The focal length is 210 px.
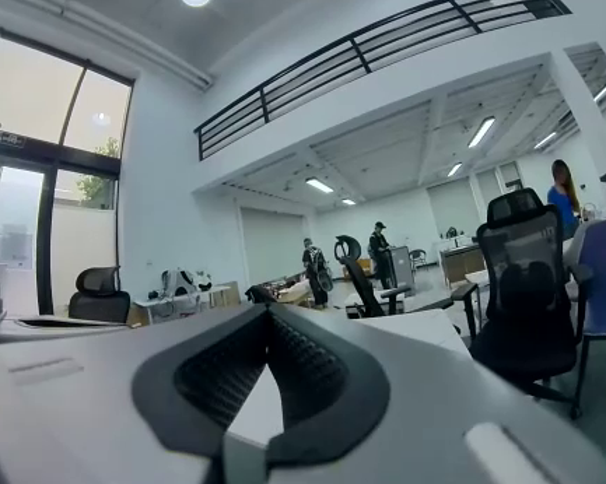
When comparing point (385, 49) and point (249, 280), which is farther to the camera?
point (249, 280)

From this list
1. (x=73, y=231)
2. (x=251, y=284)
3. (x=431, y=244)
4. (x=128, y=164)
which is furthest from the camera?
(x=431, y=244)

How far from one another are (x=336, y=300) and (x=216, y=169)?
3.882 m

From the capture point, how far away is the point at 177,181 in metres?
2.919

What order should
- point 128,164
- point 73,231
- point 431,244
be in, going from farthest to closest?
1. point 431,244
2. point 128,164
3. point 73,231

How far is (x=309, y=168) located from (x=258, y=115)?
139.7cm

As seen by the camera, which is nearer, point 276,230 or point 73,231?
point 73,231

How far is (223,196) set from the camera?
3.804m

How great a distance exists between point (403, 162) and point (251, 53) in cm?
379.0

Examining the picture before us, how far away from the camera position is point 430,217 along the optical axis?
5.065 meters

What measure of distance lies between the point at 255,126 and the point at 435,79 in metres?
2.392

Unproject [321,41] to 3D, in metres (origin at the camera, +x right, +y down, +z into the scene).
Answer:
(0.375, -2.799, 2.204)

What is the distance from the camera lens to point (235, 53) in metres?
2.781

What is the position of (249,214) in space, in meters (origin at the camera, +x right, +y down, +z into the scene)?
(-1.179, -0.594, 4.575)

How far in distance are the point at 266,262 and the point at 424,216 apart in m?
4.075

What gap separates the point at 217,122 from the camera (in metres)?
3.098

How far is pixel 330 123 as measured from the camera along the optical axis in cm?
208.1

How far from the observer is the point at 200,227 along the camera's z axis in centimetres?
328.2

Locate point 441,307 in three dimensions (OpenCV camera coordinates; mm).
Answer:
(717, 353, 1034)

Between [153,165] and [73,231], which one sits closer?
[73,231]

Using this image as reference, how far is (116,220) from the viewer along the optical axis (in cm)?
227.6

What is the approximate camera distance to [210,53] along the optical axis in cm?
277.6

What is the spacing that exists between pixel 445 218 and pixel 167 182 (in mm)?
6175
